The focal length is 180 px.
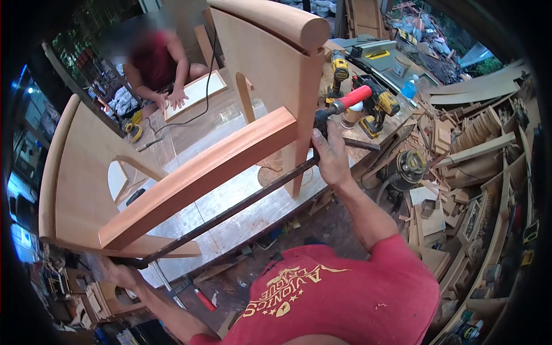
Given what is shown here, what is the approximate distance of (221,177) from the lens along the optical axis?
0.239 m

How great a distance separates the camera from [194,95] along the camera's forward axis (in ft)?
2.952

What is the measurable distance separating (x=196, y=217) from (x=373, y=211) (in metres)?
0.595

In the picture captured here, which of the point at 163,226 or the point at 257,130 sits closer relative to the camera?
the point at 257,130

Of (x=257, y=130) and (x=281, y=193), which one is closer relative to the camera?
(x=257, y=130)

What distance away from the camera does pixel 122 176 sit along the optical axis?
68.5cm

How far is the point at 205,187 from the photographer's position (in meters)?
0.236

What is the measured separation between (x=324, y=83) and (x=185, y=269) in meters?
1.114

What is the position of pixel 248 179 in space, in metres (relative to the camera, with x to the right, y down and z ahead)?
(-0.104, 0.037, 0.664)

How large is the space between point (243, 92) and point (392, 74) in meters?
1.041

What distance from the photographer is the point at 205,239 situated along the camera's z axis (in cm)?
57.4

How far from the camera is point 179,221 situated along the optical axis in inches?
23.97

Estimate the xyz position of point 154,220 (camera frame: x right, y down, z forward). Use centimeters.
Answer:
(-19.1, 8.1, 22.1)

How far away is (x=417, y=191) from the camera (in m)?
1.317

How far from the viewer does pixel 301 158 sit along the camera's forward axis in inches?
14.17

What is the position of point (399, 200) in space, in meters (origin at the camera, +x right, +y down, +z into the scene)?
(1.155, 0.297, 1.352)

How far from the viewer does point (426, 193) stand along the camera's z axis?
4.161 ft

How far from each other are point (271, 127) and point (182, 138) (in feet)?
2.283

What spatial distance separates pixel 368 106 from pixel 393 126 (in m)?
0.165

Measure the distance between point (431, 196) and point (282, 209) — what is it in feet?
5.312
